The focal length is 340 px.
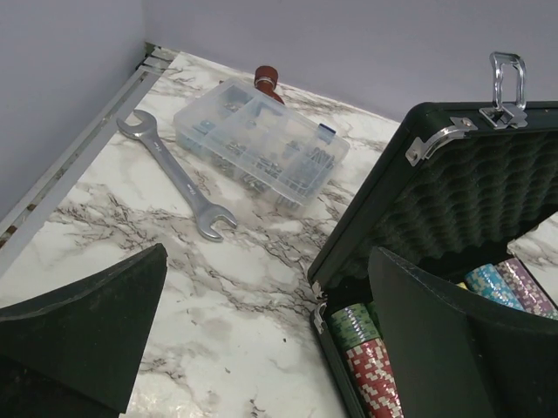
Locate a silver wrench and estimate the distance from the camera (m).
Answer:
(174, 170), 0.416 m

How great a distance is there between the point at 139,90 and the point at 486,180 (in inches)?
18.55

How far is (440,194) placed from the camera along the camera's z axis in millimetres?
259

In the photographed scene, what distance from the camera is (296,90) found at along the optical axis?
598mm

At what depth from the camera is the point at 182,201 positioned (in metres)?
0.399

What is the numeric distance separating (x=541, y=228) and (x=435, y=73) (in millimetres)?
301

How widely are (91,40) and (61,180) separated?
0.627 ft

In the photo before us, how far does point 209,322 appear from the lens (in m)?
0.326

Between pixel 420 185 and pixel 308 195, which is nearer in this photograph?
pixel 420 185

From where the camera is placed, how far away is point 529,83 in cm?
52.8

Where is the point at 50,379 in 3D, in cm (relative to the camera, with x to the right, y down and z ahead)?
(-5.3, 3.8, 7.7)

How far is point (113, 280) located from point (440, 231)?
0.988 feet

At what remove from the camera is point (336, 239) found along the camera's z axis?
270 mm

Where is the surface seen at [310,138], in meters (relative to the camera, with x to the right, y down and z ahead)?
(0.039, -0.101, 0.459)

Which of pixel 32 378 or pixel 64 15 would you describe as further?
pixel 64 15

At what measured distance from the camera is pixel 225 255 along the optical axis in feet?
1.220

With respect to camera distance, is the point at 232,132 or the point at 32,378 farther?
the point at 232,132

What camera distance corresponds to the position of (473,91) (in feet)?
1.823
